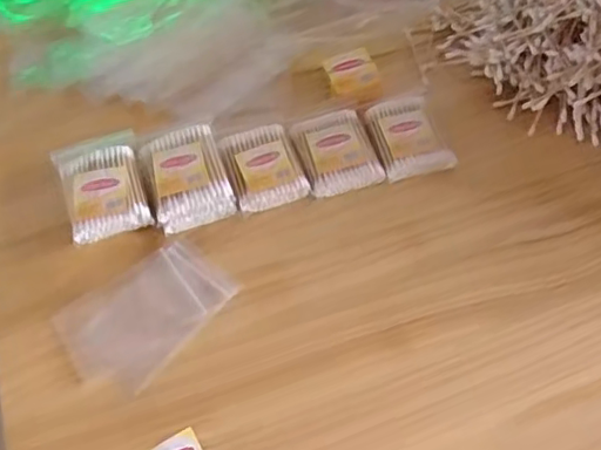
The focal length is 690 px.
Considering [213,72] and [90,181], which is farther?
[213,72]

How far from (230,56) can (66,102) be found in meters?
0.146

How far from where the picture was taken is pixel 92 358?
0.485m

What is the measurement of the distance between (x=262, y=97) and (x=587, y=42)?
10.78 inches

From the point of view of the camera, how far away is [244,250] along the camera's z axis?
525 millimetres

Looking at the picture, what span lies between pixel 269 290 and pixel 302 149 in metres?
0.124

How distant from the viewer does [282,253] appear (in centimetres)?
52.1

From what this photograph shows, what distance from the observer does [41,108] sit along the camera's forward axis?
59.0 cm

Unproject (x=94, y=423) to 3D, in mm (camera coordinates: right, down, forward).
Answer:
(-136, 132, 460)

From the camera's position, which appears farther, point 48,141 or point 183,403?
point 48,141

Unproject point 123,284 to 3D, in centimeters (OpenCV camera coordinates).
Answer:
(-13.1, 4.4, 51.3)

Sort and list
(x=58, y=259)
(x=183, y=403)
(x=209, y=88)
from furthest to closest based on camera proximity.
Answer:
1. (x=209, y=88)
2. (x=58, y=259)
3. (x=183, y=403)

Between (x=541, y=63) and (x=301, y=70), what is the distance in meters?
0.206

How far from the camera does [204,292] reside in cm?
50.7

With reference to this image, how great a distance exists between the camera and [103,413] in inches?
18.26

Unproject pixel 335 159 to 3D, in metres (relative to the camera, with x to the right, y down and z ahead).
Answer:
(0.028, -0.052, 0.551)

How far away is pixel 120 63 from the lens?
2.011 feet

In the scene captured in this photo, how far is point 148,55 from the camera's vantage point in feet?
2.016

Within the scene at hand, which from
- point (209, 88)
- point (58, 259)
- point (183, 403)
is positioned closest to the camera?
point (183, 403)

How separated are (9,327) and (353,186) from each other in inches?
10.78

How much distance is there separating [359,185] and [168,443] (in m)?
0.238

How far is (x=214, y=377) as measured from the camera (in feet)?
1.565
